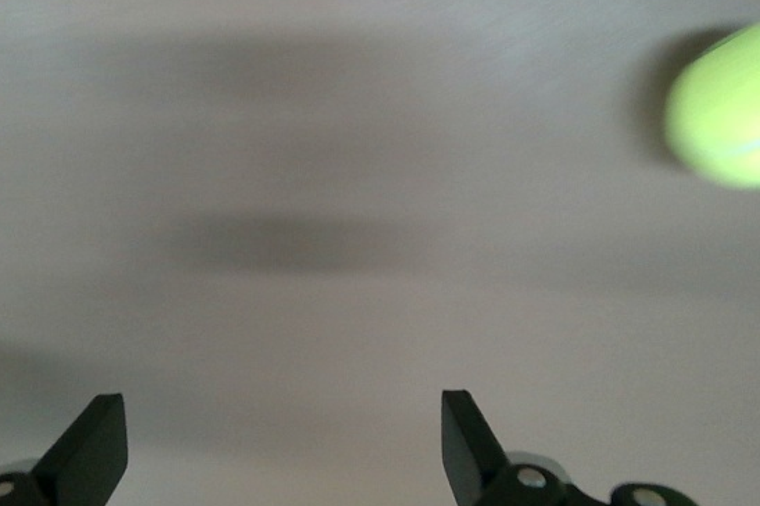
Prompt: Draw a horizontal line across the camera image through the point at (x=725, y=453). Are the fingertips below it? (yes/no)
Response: No.

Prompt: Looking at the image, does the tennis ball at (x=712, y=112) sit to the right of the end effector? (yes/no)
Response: Yes.

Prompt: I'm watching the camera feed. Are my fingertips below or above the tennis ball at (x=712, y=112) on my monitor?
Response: Below.

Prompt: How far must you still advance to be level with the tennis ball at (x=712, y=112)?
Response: 6.9 centimetres.

